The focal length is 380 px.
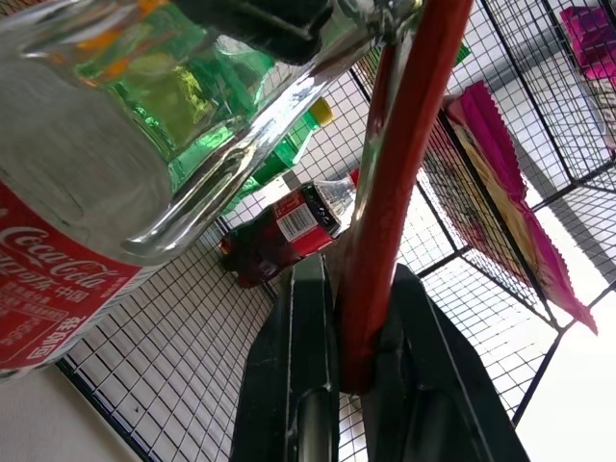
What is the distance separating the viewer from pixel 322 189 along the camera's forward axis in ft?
1.173

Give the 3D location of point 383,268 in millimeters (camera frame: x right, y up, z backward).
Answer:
(13, -6, -63)

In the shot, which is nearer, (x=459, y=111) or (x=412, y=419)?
(x=412, y=419)

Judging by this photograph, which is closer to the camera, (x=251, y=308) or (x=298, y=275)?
(x=298, y=275)

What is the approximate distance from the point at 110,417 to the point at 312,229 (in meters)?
0.219

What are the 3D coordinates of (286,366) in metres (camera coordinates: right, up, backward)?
(-0.003, -0.022, -0.062)

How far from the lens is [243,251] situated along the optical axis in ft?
1.173

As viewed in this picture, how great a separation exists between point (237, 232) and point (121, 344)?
0.653ft

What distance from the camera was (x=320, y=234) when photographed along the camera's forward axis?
1.108 ft

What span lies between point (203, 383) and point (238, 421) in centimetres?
18.0

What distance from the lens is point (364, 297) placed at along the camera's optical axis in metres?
0.064

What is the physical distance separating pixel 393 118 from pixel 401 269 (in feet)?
0.117

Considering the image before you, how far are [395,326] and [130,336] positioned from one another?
0.164 metres

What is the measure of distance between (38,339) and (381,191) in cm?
8.9

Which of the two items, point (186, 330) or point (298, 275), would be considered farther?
point (186, 330)

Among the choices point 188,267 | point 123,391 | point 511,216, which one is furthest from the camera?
point 188,267

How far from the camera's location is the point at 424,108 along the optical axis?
2.23 inches

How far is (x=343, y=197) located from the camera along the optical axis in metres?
0.358

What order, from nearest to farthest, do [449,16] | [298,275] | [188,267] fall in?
[449,16]
[298,275]
[188,267]

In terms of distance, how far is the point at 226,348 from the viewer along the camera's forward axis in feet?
0.870

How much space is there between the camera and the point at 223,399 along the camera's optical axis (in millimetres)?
228

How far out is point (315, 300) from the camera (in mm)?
74

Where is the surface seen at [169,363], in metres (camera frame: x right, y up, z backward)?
(-0.072, -0.072, -0.204)
